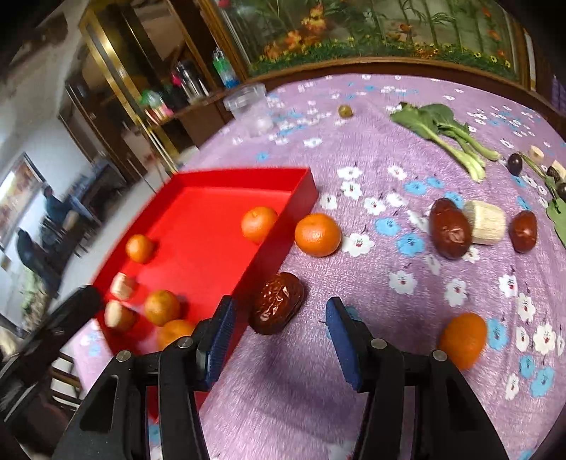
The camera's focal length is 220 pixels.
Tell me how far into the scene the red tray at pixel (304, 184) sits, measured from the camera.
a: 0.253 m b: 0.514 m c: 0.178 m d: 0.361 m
c: 0.178 m
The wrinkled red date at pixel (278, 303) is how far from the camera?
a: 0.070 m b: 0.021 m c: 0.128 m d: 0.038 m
c: 0.128 m
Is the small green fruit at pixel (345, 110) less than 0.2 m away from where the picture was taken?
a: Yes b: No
b: No
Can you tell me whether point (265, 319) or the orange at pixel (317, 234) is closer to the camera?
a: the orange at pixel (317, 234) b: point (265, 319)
b: point (265, 319)
